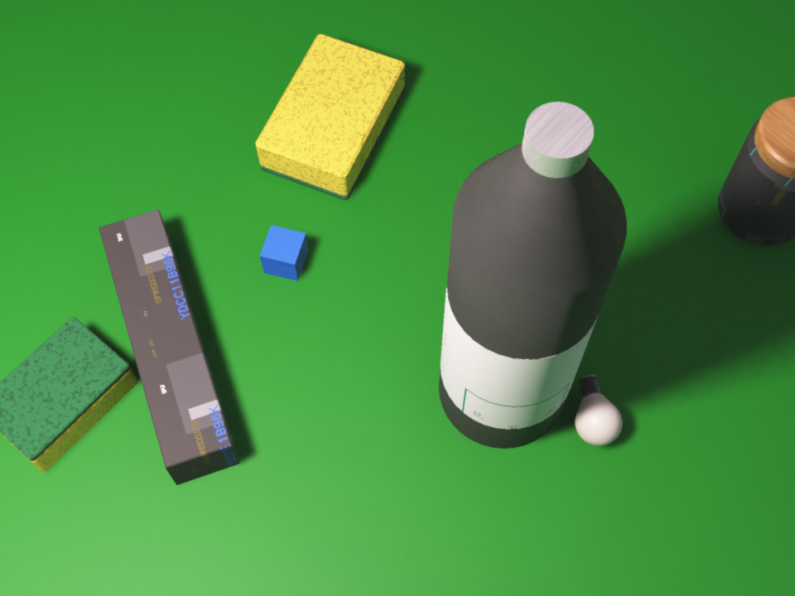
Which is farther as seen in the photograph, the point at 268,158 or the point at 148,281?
the point at 268,158

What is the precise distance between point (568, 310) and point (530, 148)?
0.104m

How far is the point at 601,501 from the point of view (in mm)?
723

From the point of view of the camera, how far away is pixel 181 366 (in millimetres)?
723

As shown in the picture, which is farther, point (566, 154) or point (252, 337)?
point (252, 337)

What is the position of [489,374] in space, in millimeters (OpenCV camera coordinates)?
(53, 44, 630)

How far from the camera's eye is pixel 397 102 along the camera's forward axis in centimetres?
86.0

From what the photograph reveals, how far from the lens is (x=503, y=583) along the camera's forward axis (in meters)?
0.699

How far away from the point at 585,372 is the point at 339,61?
303mm

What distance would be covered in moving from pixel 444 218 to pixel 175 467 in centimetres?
27.3

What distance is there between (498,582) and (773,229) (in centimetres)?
31.9

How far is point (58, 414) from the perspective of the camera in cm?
71.7

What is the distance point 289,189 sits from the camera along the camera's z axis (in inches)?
32.70

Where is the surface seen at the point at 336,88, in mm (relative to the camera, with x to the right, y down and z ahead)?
(-46, -159, 828)

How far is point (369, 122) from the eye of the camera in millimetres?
814

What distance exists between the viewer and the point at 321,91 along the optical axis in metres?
0.827

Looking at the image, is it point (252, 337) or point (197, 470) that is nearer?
point (197, 470)
